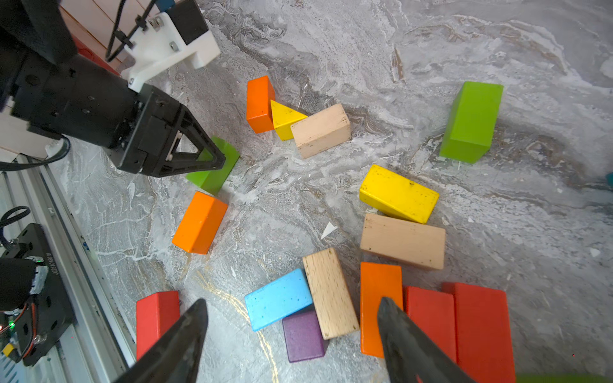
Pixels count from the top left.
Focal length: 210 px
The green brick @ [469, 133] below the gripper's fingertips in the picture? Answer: Nope
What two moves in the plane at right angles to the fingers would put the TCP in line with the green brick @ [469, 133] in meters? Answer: 0.149 m right / 0.046 m up
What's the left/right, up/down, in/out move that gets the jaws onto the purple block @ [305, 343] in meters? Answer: 0.008 m right / 0.090 m down / 0.038 m forward
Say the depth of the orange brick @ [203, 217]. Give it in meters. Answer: 0.234 m
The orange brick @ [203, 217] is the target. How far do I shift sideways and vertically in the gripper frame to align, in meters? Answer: 0.101 m left / 0.043 m down
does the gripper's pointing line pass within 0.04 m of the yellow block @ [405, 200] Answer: Nope
